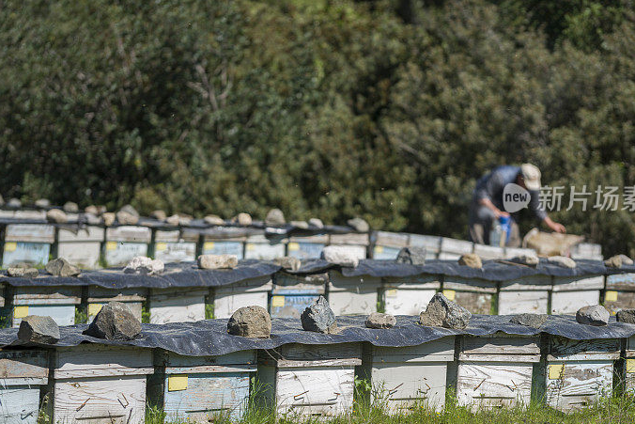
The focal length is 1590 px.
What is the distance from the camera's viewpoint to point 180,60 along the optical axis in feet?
110

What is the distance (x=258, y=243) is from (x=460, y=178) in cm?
1044

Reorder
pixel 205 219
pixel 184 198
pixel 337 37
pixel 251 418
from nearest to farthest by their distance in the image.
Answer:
pixel 251 418
pixel 205 219
pixel 184 198
pixel 337 37

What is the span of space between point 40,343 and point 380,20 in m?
29.7

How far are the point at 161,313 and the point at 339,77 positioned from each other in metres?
22.2

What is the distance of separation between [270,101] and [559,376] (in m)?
22.8

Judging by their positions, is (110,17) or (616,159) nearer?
(616,159)

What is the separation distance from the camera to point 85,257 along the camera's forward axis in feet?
66.5

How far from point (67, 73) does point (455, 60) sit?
27.5 feet

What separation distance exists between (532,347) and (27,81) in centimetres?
2411

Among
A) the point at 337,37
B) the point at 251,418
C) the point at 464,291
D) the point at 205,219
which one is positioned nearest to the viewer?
the point at 251,418

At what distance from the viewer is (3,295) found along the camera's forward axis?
13107mm

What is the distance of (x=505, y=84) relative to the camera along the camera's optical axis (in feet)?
98.9

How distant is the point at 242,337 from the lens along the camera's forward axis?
33.0ft

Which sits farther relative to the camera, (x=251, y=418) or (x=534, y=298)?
(x=534, y=298)

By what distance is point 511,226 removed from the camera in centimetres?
2319

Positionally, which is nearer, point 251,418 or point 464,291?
point 251,418

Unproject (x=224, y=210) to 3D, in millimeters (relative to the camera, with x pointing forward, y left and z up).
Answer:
(30867, 1813, 37)

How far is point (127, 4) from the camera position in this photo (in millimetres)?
35134

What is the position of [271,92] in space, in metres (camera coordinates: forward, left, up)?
(33.93, 0.97, 2.55)

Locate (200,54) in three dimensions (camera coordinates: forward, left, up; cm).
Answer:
(3331, 245, 329)

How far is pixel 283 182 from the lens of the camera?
31.3m

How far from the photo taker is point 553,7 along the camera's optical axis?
109ft
